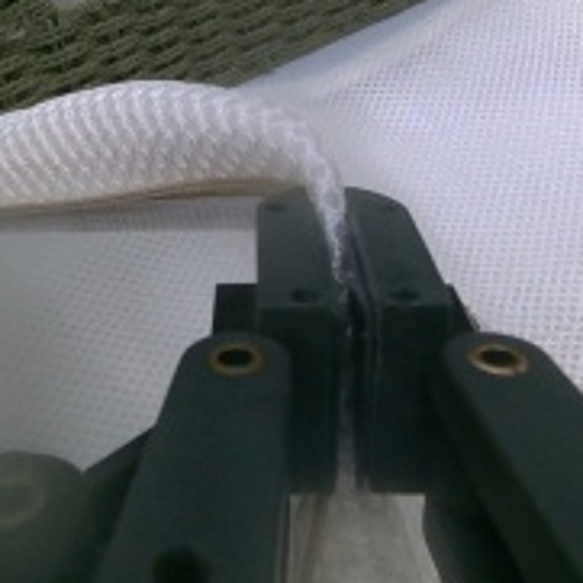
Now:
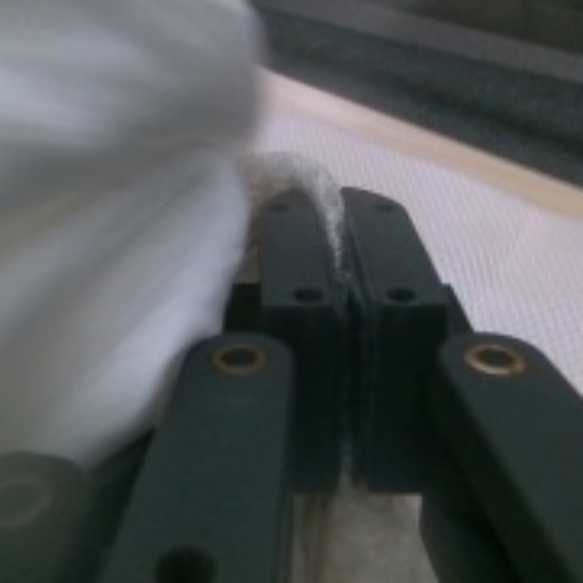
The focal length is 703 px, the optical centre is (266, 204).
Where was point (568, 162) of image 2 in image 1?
out of view
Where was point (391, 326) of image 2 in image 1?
on the gripper
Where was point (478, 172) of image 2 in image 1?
out of view
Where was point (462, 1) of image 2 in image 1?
out of view
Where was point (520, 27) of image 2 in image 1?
out of view
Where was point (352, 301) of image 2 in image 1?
on the gripper
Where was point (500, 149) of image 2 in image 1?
out of view
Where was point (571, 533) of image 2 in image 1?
on the gripper
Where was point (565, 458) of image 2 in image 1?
on the gripper
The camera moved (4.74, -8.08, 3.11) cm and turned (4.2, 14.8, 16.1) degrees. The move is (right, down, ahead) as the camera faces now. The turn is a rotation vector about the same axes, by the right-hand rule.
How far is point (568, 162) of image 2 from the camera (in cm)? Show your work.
Same point in image 1: out of view, so can't triangulate
Estimated depth: about 126.8 cm
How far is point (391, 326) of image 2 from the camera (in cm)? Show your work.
Same point in image 1: it moves with the camera, so can't triangulate
Estimated depth: about 7.8 cm
